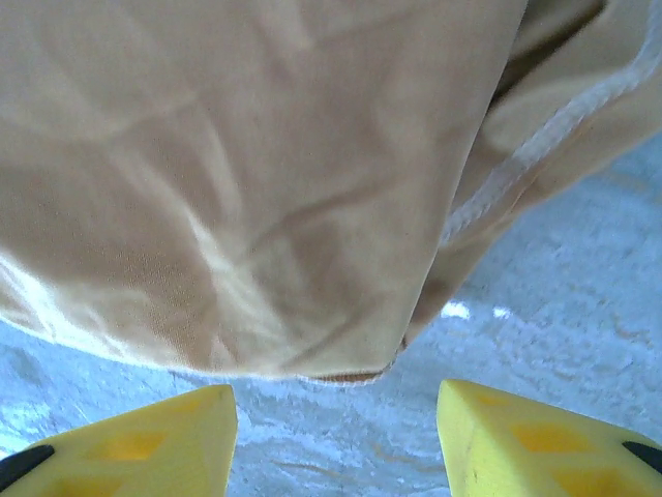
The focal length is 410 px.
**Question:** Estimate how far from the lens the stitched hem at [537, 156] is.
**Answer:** 0.100 meters

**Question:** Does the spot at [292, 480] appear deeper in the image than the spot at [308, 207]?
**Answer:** yes

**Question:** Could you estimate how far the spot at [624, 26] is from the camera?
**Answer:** 0.086 meters

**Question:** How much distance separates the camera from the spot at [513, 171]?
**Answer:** 0.102 meters

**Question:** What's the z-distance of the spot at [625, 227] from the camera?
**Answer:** 0.104 meters

